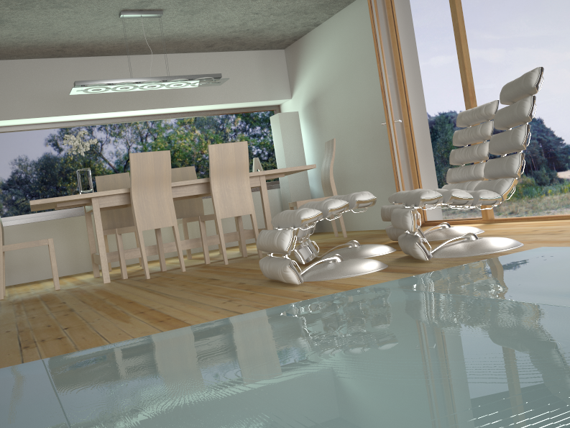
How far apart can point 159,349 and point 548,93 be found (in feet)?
12.5

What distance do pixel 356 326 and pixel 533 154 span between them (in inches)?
137

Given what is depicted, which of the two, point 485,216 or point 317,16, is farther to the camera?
point 317,16

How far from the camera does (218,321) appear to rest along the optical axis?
8.56 ft

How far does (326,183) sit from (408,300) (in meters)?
4.20

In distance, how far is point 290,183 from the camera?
7850 mm

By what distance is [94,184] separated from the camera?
7.72 m

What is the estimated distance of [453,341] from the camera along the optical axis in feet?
5.70

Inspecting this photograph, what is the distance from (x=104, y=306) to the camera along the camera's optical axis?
3714mm

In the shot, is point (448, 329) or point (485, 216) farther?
point (485, 216)

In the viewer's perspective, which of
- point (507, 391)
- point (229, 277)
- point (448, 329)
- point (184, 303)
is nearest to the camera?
point (507, 391)

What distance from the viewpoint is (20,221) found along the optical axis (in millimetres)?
6961

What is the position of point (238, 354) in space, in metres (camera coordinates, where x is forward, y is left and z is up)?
(1.97, 0.14, -0.43)

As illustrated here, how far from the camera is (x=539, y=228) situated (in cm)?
445

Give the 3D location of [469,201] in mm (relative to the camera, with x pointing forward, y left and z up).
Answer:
(3470, -1004, 71)

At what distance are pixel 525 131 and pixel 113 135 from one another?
220 inches

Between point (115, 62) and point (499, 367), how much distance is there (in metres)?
6.84

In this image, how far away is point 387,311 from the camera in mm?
2300

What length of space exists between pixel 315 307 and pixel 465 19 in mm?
3814

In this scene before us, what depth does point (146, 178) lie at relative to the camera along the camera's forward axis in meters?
5.20

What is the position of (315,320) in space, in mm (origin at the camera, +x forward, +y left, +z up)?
(2331, -110, -387)

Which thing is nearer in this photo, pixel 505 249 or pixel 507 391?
pixel 507 391

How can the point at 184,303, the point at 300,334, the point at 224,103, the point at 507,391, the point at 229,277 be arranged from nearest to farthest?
1. the point at 507,391
2. the point at 300,334
3. the point at 184,303
4. the point at 229,277
5. the point at 224,103
